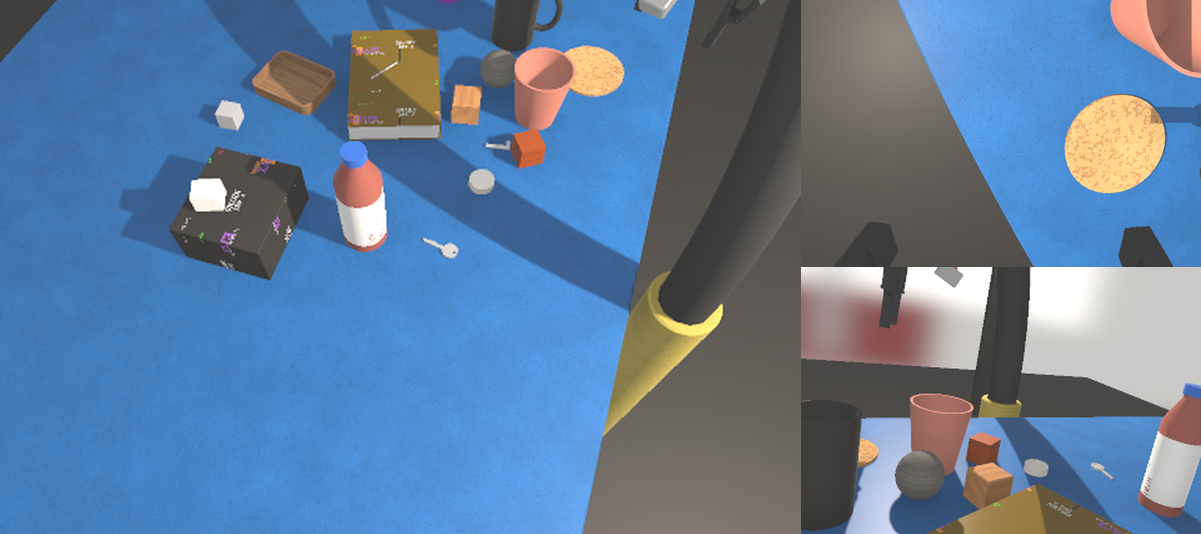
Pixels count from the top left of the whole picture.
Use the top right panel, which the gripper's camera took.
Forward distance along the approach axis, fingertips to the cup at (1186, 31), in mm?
139

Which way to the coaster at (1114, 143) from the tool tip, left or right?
right

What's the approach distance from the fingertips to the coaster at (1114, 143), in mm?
170

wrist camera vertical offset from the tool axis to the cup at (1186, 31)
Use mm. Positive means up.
86

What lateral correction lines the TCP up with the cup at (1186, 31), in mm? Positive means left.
-135

